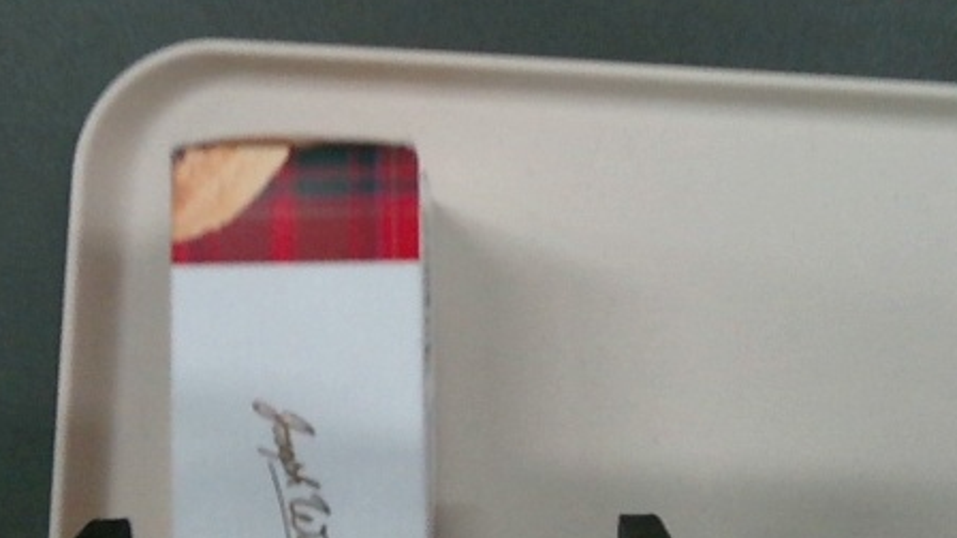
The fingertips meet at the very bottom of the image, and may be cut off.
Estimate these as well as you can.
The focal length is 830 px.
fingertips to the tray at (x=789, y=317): 11.5 cm.
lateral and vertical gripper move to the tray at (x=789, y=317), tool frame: 10.1 cm to the right, 3.0 cm up.
